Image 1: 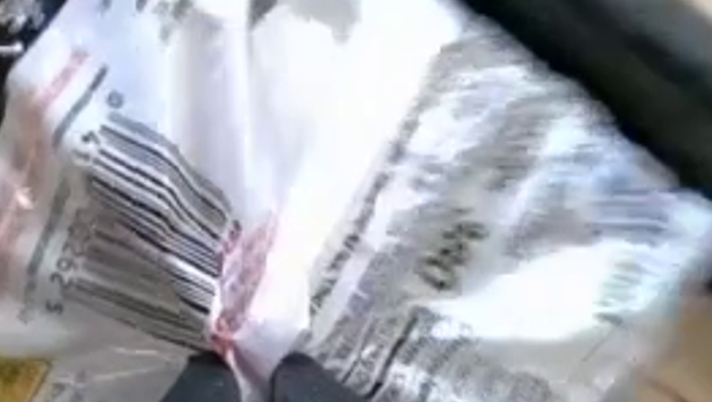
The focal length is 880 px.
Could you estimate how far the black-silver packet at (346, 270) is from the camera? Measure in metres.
0.115 meters.
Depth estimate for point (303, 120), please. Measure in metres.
0.115 meters.
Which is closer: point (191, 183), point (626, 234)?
Point (191, 183).
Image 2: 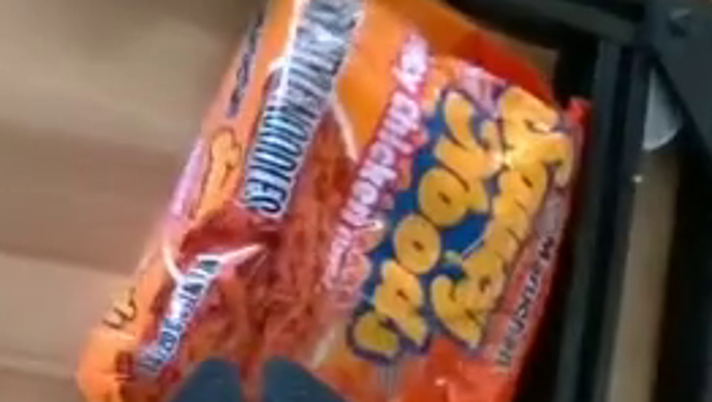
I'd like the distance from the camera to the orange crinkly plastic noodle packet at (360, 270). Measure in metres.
0.221 meters.
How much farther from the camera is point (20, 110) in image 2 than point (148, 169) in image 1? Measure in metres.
0.118 meters.
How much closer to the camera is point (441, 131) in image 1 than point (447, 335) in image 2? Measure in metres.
0.110 meters.
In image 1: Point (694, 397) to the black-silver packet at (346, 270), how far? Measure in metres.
0.090 meters.
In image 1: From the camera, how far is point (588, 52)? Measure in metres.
0.160 meters.
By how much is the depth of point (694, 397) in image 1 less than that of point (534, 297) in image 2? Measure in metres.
0.079 meters.
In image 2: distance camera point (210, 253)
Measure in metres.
0.207 meters.
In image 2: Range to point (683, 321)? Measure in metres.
0.304 meters.
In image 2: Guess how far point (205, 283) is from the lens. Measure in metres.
0.205 meters.
